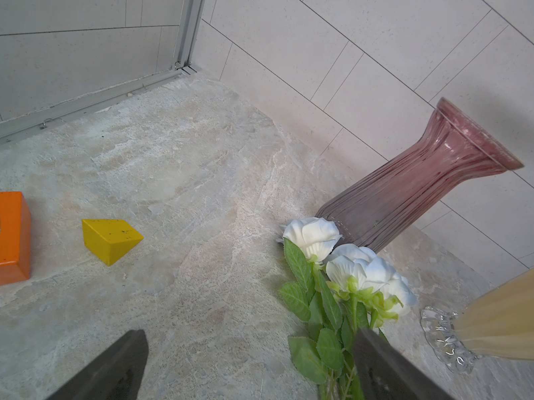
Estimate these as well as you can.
You point straight at the purple vase at (457, 153) after moving 21 centimetres to the right and 3 centimetres up.
Measured against the claw, the yellow wedge block at (112, 238) lies left.
To be in line with the bloom at (314, 234), the fingertips should slide 8 centimetres to the right.
